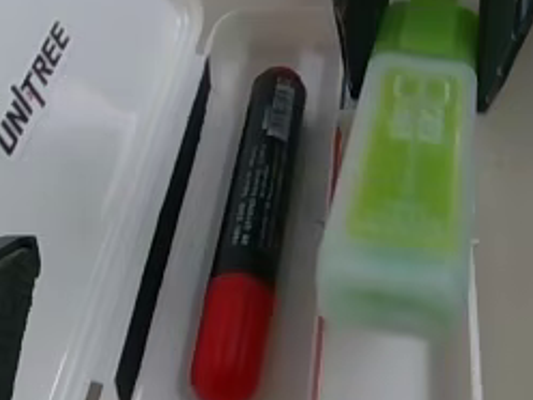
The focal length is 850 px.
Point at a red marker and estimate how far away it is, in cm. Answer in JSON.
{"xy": [237, 315], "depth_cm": 21.4}
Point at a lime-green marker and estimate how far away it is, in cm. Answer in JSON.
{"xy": [394, 246], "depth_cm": 16.2}
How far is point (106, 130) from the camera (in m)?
0.25
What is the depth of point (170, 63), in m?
0.29
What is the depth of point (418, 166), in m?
0.18
